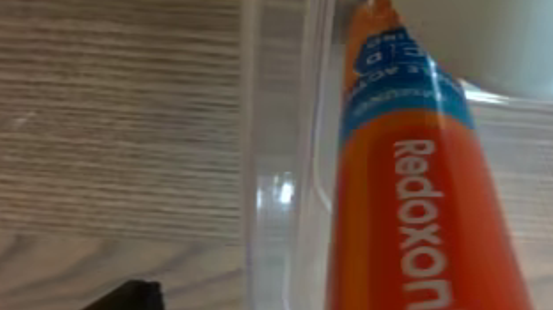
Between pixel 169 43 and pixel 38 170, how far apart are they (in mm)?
68

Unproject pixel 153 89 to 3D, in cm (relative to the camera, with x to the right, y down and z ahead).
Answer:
(-3.7, -2.1, 18.6)

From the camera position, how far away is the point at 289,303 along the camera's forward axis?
0.228 m

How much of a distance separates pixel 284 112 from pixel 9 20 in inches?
3.33

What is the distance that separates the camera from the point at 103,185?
0.682ft

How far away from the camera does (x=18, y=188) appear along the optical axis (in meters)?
0.213

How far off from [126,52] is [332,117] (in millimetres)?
65

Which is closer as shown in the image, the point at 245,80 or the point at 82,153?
the point at 245,80

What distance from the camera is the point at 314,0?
0.536ft

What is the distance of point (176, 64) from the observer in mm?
180

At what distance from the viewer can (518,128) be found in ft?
0.578

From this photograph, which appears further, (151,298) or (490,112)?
(490,112)

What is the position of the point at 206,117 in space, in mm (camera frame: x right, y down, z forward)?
(-21, -12, 189)

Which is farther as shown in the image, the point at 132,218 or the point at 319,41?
the point at 132,218

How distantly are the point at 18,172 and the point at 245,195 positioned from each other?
0.249 feet

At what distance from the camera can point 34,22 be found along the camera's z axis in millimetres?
179

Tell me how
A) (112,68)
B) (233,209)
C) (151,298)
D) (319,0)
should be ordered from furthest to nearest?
(233,209), (112,68), (319,0), (151,298)

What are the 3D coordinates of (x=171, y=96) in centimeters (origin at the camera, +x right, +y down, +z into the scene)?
(-3.2, -1.9, 18.6)

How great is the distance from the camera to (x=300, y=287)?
223 mm

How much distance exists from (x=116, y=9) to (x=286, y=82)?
0.175 ft

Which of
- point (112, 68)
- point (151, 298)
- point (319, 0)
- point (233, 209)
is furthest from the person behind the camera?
point (233, 209)

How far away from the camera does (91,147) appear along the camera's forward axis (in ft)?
0.656

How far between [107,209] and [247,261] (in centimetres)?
5.2
